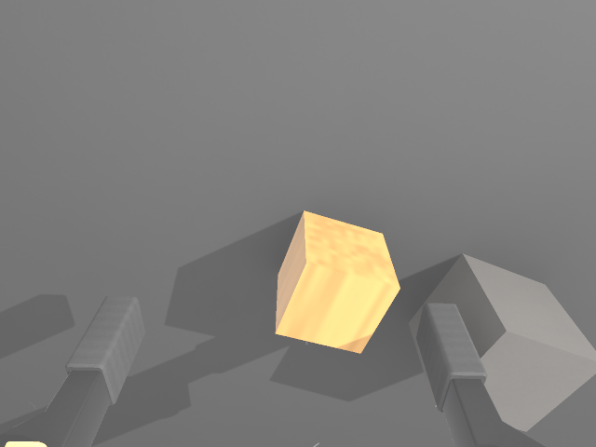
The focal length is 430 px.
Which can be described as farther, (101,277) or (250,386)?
(250,386)

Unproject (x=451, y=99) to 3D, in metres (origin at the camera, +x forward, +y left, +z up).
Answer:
(0.103, -0.037, 0.030)

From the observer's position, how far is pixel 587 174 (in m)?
0.11

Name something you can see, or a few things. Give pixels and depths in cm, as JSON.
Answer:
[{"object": "block", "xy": [334, 284], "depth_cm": 10.2}]

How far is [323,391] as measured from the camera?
6.31 inches

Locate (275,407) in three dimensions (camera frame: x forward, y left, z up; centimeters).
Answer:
(16.5, 0.9, -7.1)

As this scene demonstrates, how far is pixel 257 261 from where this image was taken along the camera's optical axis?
0.13 metres

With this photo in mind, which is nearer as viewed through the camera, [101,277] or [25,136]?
[25,136]

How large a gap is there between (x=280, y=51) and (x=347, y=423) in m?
0.14

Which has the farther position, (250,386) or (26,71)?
(250,386)

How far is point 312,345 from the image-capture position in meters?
0.15

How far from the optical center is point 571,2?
0.302 ft

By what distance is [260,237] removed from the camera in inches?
4.85

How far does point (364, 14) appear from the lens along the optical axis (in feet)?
0.30

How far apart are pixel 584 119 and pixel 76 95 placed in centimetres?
12.3

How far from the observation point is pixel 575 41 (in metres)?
0.10

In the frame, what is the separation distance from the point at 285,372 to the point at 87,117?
0.344ft

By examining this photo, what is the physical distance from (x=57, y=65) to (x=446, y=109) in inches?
3.59
